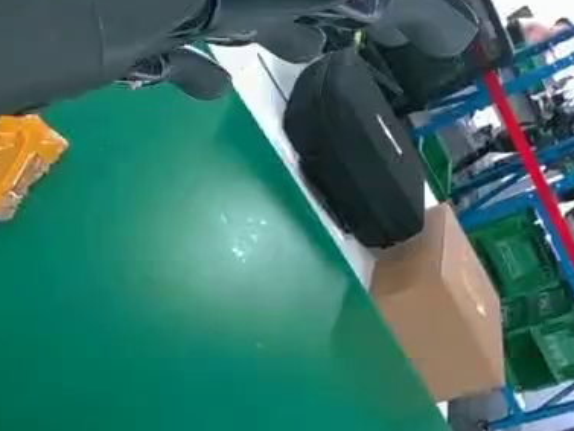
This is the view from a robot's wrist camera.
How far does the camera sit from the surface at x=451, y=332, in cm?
90.1 cm

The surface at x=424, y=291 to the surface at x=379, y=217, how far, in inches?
4.7 in

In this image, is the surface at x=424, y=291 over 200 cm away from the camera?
no

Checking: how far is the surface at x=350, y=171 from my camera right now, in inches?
34.7 in

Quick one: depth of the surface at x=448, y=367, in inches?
36.6 in

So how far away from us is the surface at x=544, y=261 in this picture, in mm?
2725 mm

